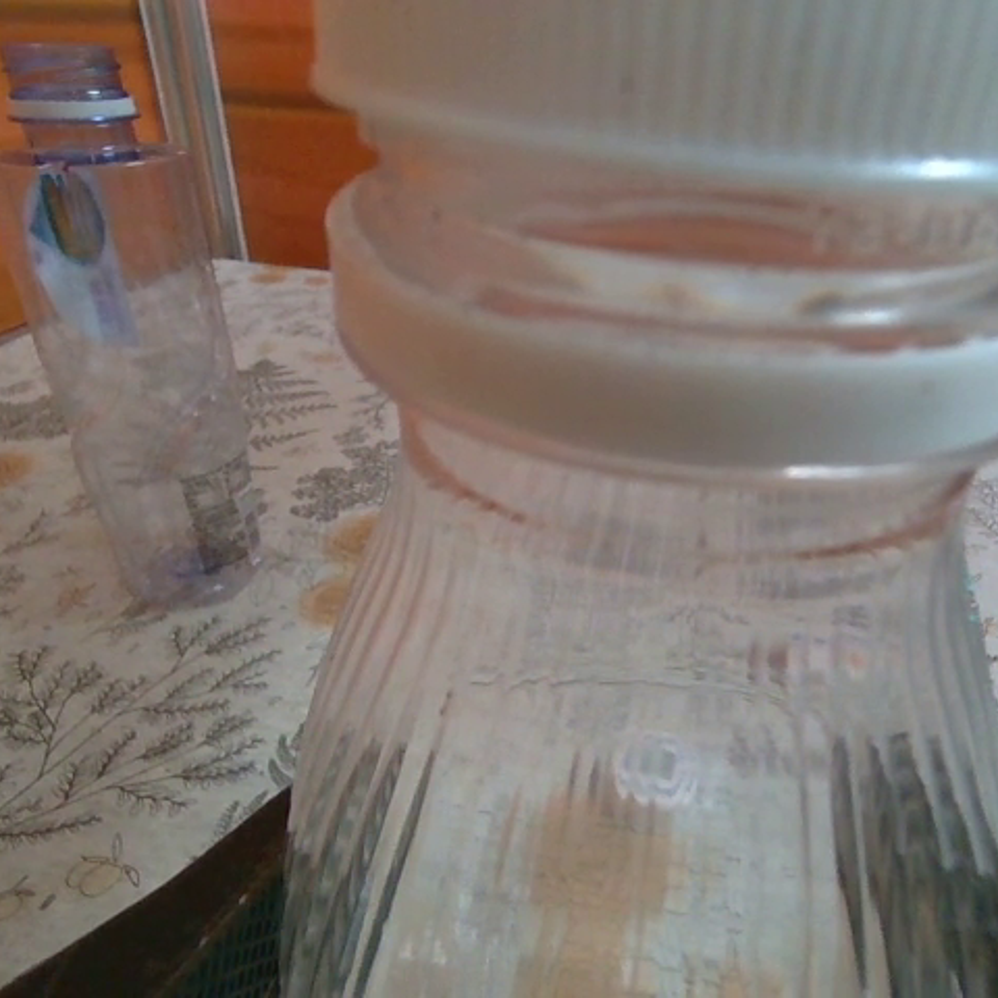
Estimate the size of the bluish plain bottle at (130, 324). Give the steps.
Real size: about 17.9 cm
Endpoints: (55, 46), (206, 600)
Apparent size = sqrt((206 - 55)^2 + (600 - 46)^2) = 574 px
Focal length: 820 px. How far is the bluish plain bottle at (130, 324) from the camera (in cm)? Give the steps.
Distance from the camera = focal length * real size / apparent size = 820 * 17.9 / 574 = 25.6 cm
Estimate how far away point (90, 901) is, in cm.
20.2
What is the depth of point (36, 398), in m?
0.441
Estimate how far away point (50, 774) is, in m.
0.233
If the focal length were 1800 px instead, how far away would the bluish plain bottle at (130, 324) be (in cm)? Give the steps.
Distance from the camera = focal length * real size / apparent size = 1800 * 17.9 / 574 = 56.1 cm
